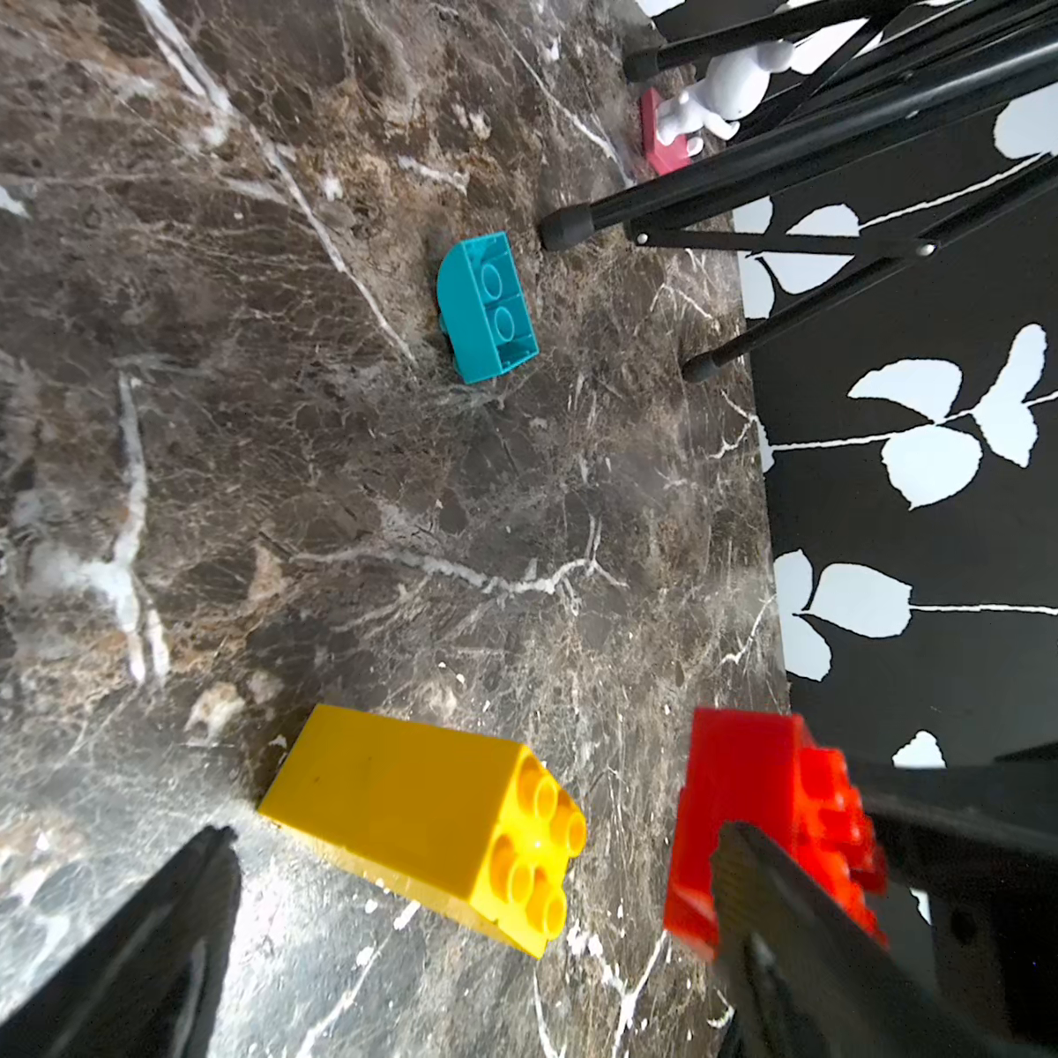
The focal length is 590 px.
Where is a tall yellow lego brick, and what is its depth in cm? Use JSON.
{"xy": [432, 809], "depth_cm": 13.3}
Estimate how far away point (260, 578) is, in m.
0.170
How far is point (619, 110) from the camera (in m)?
0.407
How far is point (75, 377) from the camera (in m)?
0.138
